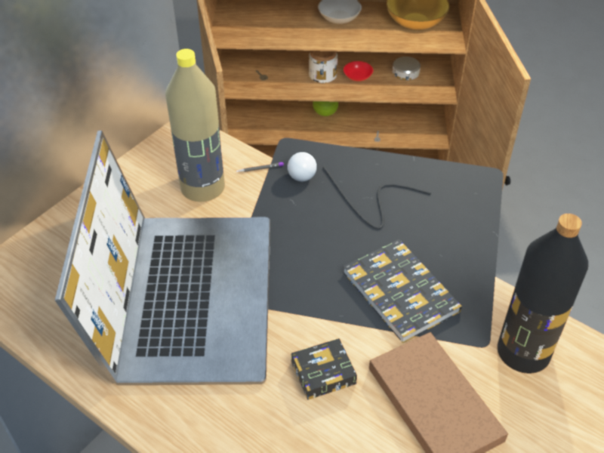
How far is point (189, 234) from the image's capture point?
1472mm

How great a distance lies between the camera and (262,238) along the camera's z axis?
146.4 cm

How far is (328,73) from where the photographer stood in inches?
96.28

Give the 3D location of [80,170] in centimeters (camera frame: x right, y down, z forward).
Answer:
(-43.1, -11.0, 155.4)

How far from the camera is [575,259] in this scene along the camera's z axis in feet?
3.618

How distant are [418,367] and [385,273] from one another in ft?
0.663

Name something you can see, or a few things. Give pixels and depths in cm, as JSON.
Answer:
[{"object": "ball", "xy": [302, 167], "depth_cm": 154.2}]

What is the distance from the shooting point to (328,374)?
124.9 cm

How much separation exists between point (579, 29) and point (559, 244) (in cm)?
250.7

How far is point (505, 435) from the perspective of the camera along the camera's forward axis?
118.0 cm

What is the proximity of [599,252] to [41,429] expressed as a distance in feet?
5.594

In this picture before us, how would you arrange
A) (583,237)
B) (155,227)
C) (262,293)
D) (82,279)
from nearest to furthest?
(82,279) < (262,293) < (155,227) < (583,237)

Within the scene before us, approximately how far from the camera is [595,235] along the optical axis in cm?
253.9

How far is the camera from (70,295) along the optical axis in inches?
44.70

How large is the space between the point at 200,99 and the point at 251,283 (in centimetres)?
33.1

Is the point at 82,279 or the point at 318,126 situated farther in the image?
the point at 318,126

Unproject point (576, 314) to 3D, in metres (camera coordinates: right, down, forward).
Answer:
(0.801, 0.257, 2.328)

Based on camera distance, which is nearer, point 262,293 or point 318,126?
point 262,293
